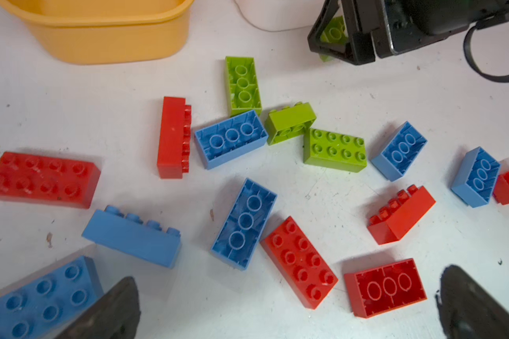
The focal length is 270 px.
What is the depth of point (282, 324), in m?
0.216
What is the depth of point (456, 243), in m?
0.287
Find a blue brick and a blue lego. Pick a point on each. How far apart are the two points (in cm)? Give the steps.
Blue brick: pixel (40, 306), depth: about 17.2 cm
Blue lego: pixel (116, 231), depth: about 18.9 cm
Gap in the image plane: about 5.7 cm
Depth gap = 18.9 - 17.2 = 1.7 cm
Distance = sqrt(gap in the image plane^2 + depth gap^2) = sqrt(5.7^2 + 1.7^2) = 5.9 cm
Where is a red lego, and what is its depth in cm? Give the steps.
Pixel: (310, 278)
Edge pixels: (283, 276), (317, 251)
Size in pixels = sqrt((317 - 283)^2 + (276 - 251)^2) = 42 px
True size: about 3.3 cm
Depth = focal length * true size / size in pixels = 270 * 3.3 / 42 = 21.2 cm
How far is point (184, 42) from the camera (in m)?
0.298
